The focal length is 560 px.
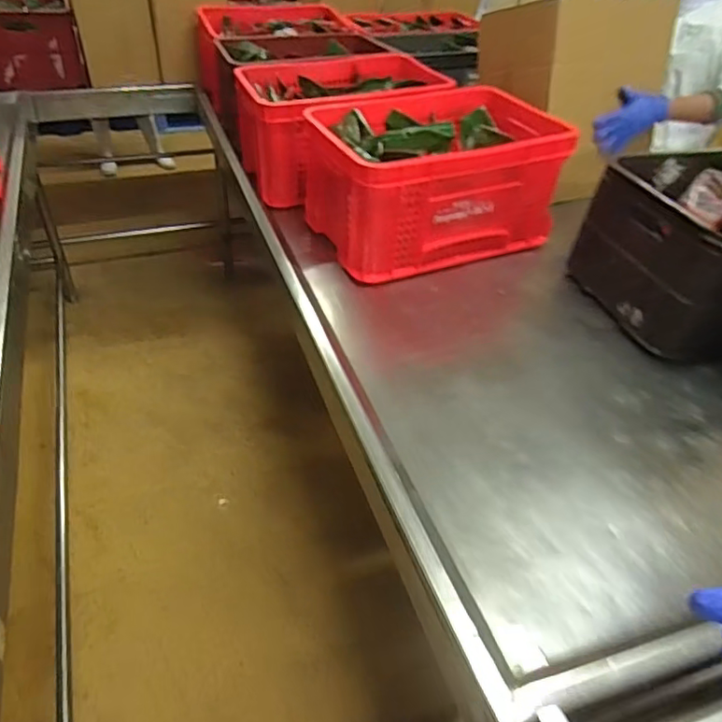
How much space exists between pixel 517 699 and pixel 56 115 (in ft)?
7.934

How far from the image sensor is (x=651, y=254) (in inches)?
41.70

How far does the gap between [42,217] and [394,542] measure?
2029 mm

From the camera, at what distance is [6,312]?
40.26 inches

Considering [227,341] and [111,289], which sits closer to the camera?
[227,341]

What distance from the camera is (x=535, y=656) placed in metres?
0.647

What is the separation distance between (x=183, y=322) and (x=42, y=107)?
0.946 metres

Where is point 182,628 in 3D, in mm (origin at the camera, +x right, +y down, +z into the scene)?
(-457, 685, 1355)

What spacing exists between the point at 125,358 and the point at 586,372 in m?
1.795

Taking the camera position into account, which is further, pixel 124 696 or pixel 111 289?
pixel 111 289

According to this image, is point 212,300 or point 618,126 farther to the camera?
point 212,300

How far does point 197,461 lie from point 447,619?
128.8cm

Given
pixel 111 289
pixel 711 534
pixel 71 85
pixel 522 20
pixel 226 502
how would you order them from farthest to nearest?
pixel 111 289 → pixel 71 85 → pixel 226 502 → pixel 522 20 → pixel 711 534

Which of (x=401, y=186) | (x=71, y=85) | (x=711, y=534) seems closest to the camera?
(x=711, y=534)

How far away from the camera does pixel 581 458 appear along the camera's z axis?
898 mm

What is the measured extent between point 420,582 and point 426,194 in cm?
74.3

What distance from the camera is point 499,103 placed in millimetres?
1292

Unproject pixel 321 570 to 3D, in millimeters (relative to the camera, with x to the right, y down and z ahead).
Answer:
(-106, 564, 1457)

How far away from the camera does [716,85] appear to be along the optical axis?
155.4cm

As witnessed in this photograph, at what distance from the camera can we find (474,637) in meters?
0.638

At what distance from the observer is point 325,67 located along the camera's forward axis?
1.534 metres

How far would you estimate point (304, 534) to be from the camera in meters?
1.549

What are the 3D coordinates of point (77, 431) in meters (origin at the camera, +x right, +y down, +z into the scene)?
(-0.959, 0.237, 1.813)
